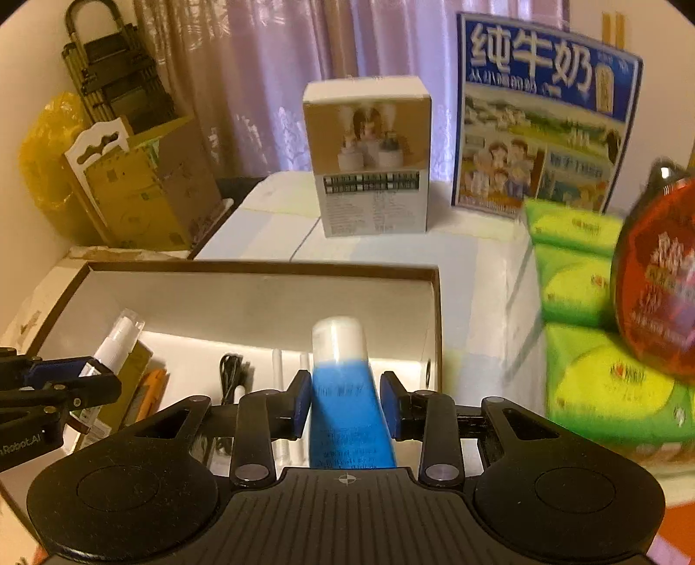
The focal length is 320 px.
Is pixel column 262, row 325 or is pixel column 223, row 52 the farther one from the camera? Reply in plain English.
Of pixel column 262, row 325 and pixel column 223, row 52, the camera is farther from pixel column 223, row 52.
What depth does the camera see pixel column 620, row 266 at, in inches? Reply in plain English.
The depth at pixel column 620, row 266 is 5.5 in.
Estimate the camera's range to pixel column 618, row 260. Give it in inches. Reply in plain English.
From where the picture was taken, pixel column 618, row 260 is about 5.5 in away.
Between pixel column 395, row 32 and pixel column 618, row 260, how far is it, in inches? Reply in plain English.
The actual distance between pixel column 618, row 260 and pixel column 395, row 32 is close to 48.3 in.
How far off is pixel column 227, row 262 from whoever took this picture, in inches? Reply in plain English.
The range from the camera to pixel column 227, row 262 is 9.1 in.
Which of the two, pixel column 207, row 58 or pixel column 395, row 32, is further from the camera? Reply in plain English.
Between pixel column 207, row 58 and pixel column 395, row 32, the more distant from the lens is pixel column 207, row 58.
